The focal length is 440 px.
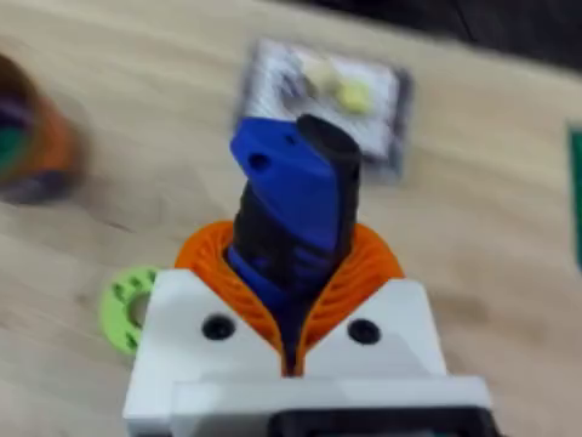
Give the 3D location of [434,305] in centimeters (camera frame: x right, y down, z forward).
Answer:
(15.4, 9.3, 48.4)

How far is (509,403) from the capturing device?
0.462 meters

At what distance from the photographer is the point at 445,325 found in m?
0.480

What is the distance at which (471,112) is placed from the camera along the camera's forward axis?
543 millimetres

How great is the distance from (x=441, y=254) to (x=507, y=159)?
14.3 centimetres

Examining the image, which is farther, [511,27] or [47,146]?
[511,27]

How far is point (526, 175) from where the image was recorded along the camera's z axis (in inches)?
20.72

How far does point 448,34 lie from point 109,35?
1.283 m

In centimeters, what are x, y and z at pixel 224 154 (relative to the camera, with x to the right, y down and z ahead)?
(-7.7, -7.5, 51.5)

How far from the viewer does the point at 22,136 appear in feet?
1.513

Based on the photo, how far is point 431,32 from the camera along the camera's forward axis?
150.3cm

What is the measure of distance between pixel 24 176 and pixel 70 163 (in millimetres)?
87

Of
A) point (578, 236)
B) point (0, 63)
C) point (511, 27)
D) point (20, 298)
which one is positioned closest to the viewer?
point (0, 63)

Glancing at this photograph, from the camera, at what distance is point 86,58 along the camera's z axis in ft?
1.754

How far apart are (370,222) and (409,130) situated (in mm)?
123

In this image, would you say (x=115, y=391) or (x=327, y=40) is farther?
(x=327, y=40)

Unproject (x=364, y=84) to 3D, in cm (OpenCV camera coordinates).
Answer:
(8.5, -15.7, 52.0)

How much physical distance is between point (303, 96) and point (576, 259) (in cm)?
35.2

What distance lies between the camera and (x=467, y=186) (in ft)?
1.705

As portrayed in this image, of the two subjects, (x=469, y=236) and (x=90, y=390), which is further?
(x=469, y=236)

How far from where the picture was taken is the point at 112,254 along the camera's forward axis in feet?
1.580

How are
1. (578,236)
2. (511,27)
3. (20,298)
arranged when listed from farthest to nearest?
(511,27) → (578,236) → (20,298)

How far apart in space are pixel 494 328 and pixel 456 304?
0.045 meters
